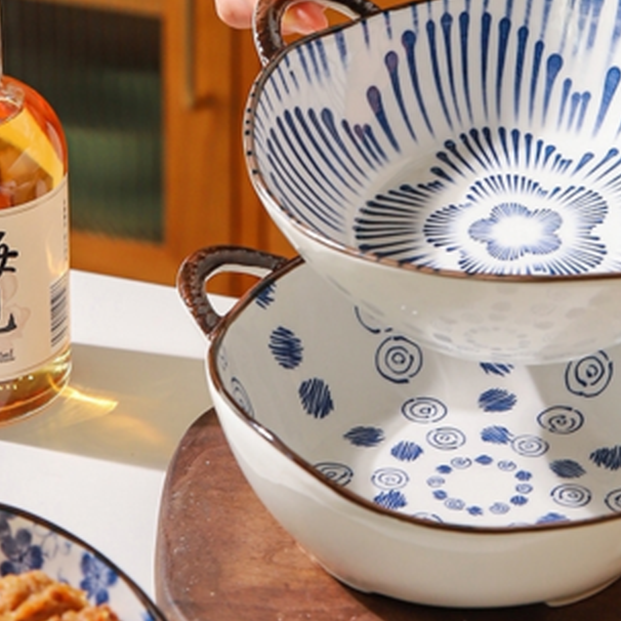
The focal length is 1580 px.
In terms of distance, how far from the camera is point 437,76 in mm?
834

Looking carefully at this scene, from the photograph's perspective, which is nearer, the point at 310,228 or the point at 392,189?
the point at 310,228

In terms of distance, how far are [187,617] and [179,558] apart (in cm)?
4

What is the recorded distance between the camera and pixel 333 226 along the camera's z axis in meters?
0.75

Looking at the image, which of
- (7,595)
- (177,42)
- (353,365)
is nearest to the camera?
(7,595)

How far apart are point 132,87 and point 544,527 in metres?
1.49

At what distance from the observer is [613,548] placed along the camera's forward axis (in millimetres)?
664

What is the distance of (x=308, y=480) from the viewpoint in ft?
2.17

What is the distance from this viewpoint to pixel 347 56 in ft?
2.63

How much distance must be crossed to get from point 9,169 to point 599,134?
306 millimetres

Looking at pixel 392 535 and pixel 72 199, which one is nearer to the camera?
pixel 392 535

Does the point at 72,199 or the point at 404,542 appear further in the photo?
the point at 72,199

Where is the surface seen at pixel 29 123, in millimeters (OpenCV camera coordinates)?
(-144, -96, 810)

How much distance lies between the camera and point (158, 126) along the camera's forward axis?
2.05 metres

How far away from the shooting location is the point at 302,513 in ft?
2.25

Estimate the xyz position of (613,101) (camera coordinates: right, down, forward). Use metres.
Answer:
(0.16, -0.11, 0.82)

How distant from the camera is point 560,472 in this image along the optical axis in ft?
2.64

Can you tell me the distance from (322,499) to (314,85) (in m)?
0.22

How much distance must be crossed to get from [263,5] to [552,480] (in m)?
0.29

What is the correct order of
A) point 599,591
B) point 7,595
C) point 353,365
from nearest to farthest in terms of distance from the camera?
point 7,595 → point 599,591 → point 353,365

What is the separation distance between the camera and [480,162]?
0.82m

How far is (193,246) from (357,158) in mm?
1295

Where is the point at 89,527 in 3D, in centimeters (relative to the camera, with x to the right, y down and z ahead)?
(-11, 11, 80)
